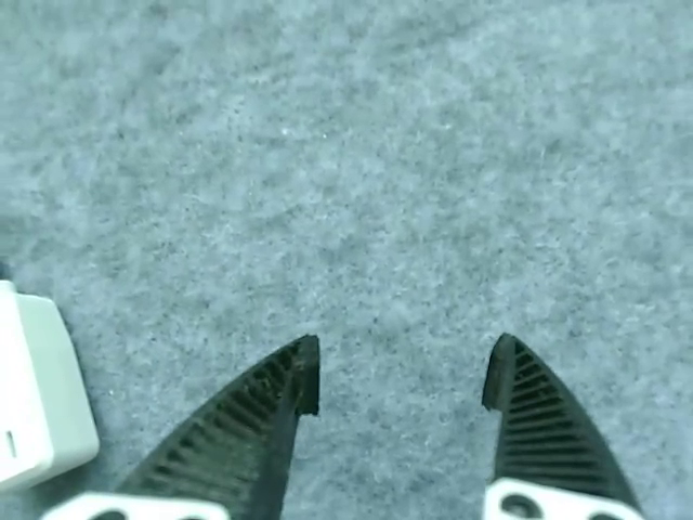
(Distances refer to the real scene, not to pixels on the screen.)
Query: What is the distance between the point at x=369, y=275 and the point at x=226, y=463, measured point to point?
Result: 7 centimetres
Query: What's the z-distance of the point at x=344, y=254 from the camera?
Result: 14 centimetres
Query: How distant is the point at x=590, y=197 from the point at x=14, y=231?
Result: 17 centimetres
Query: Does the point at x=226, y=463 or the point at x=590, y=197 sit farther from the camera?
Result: the point at x=590, y=197
